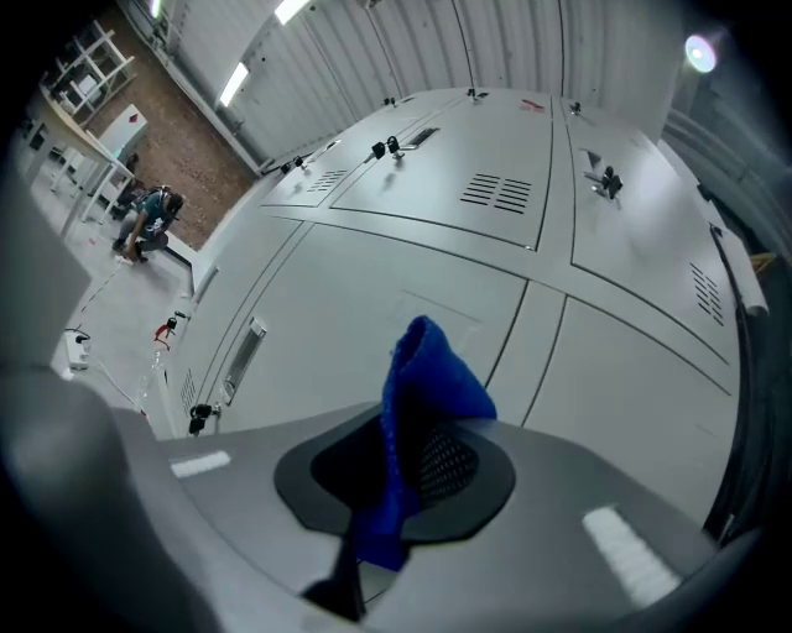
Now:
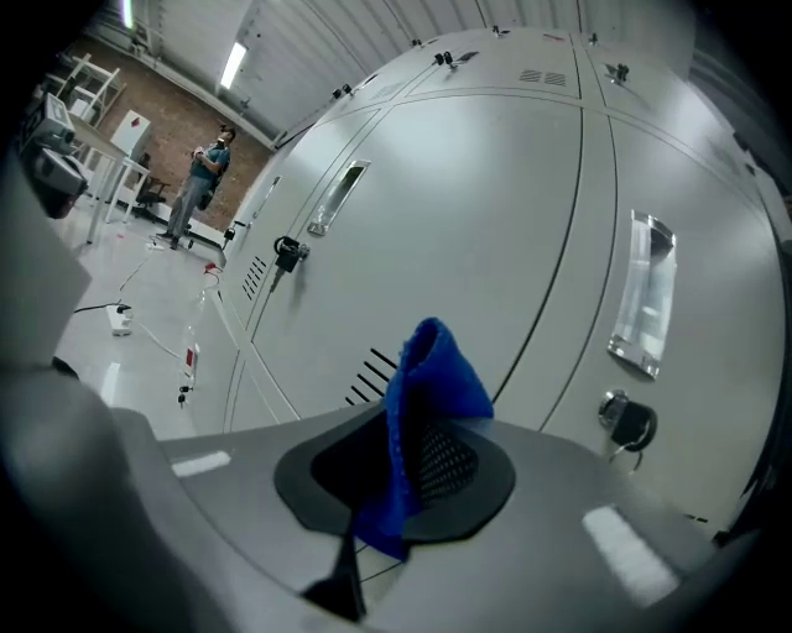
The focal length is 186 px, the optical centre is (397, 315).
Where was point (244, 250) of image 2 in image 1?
[183, 347]
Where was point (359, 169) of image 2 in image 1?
[258, 337]
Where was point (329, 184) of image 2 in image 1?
[238, 336]
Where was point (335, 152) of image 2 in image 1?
[252, 280]
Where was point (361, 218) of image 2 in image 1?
[252, 415]
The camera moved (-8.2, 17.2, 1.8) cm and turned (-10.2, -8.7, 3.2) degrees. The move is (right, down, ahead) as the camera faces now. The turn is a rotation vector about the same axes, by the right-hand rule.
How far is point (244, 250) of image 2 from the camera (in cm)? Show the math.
Match in image 1: (183, 347)
Lens distortion: too large to triangulate
Estimated depth ≈ 30.9 cm
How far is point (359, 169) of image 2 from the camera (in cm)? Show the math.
Match in image 1: (258, 337)
Lens distortion: too large to triangulate
Estimated depth ≈ 18.7 cm
